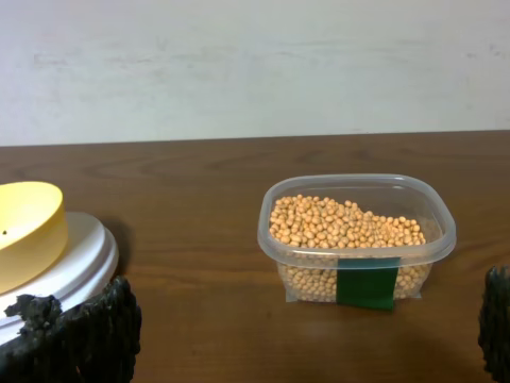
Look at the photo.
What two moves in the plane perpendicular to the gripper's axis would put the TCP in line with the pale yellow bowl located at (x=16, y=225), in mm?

To center the pale yellow bowl located at (x=16, y=225) on the tool axis, the gripper moves 271 mm to the left and 92 mm down.

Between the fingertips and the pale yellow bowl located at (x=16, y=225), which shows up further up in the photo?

In the photo, the pale yellow bowl located at (x=16, y=225) appears further up.

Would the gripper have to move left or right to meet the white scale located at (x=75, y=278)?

Left, I think.

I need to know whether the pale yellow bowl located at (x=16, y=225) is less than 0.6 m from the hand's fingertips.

Yes

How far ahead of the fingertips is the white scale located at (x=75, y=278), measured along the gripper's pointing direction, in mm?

Roughly 154 mm ahead of the tips.

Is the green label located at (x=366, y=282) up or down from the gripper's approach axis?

To aim directly at the green label located at (x=366, y=282), the end effector must shift, in its own frame, down.

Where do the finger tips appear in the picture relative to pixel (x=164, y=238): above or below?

The finger tips appear below pixel (x=164, y=238) in the picture.

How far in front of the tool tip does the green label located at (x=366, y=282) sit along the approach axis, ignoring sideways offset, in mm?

The green label located at (x=366, y=282) is 141 mm ahead.

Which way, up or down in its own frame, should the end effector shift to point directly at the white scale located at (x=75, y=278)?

In the tool frame, the vertical direction toward the white scale located at (x=75, y=278) is down.

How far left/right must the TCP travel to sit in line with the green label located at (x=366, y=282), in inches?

For the green label located at (x=366, y=282): 2 in to the right.

